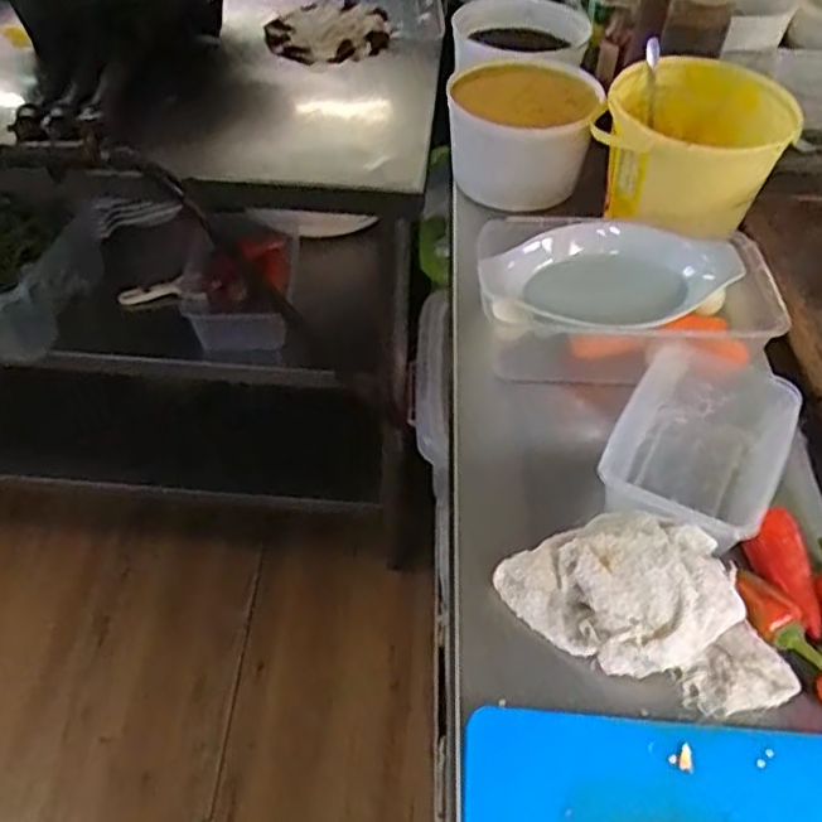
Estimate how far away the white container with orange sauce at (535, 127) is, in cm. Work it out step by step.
Edge pixels: (447, 101), (604, 101)
Physical span ≈ 18.3 cm
Apparent span = 604 - 447 = 157 px
Focal length ≈ 820 px
Depth = focal length × physical span / apparent span = 820 × 18.3 / 157 = 95.6 cm
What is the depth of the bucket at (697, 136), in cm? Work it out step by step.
Edge pixels: (591, 128), (803, 128)
Physical span ≈ 22.1 cm
Apparent span = 803 - 591 = 212 px
Depth = focal length × physical span / apparent span = 820 × 22.1 / 212 = 85.5 cm
